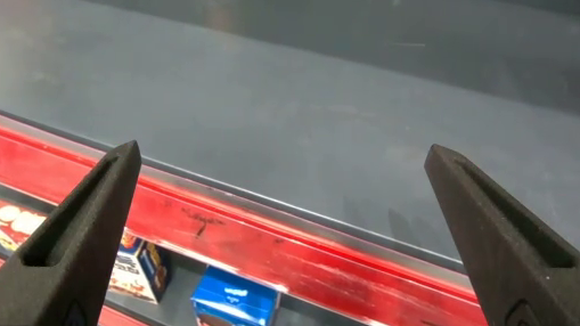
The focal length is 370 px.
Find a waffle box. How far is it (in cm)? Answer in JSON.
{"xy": [234, 302], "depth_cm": 44.2}
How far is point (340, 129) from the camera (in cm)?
23.2
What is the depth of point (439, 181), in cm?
11.5
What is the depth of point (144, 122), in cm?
23.0
